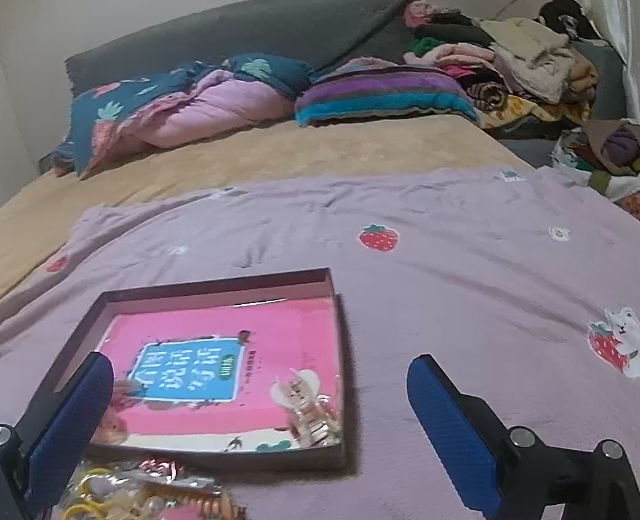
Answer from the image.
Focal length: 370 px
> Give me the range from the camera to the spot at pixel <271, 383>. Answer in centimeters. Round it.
It's about 34 centimeters away.
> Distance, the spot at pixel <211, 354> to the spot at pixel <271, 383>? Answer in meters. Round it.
~0.08 meters
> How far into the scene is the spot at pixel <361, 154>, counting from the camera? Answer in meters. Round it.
About 0.89 meters from the camera.
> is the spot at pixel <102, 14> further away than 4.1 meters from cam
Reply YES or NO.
NO
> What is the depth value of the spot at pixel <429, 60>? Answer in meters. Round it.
Maybe 1.46 meters.
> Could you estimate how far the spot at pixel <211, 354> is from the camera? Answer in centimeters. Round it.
The depth is 37 centimeters.
